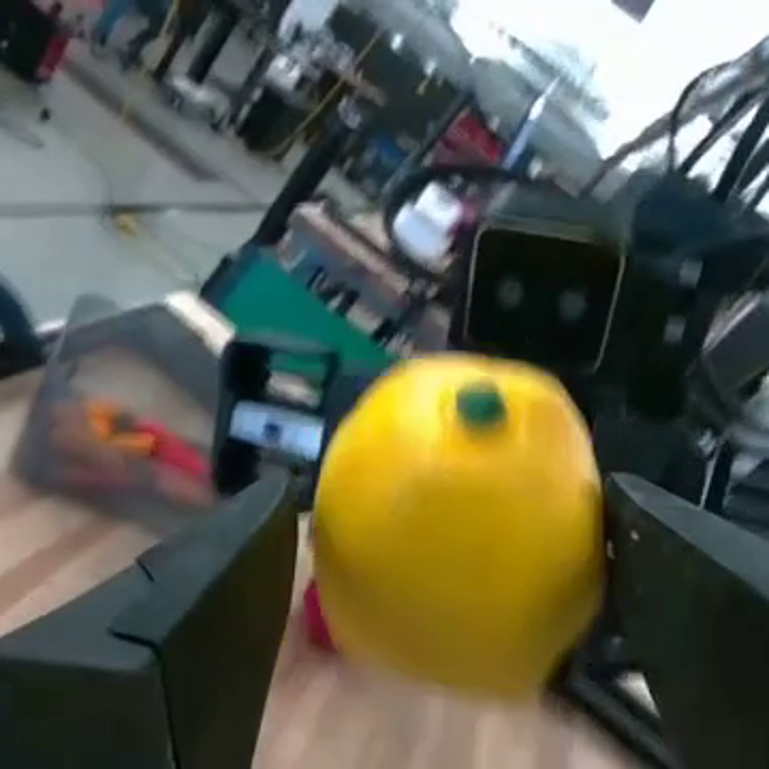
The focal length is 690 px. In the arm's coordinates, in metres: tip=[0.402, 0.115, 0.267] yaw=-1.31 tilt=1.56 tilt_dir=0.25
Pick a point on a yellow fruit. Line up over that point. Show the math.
Yellow fruit: pixel (458, 509)
Going straight down, the gripper lands at: (456, 510)
Offset right in the picture ≈ -0.007 m
Offset up in the picture ≈ -0.014 m
Picture right, in the arm's axes = (cos(yaw), sin(yaw)) = (cos(-1.31), sin(-1.31)) = (0.258, -0.966)
Picture up, in the arm's axes = (-sin(yaw), cos(yaw)) = (0.966, 0.258)
Move = offset right · picture right + offset up · picture up = -0.007 · (0.258, -0.966) + (-0.014) · (0.966, 0.258) = (-0.015, 0.003) m
Target = tip + move = (0.402, 0.115) + (-0.015, 0.003) = (0.387, 0.118) m
Length of the move = √((-0.015)² + 0.003²) = 0.015 m
Lined up before moving (within 0.02 m)? 0.015 < 0.02, so yes
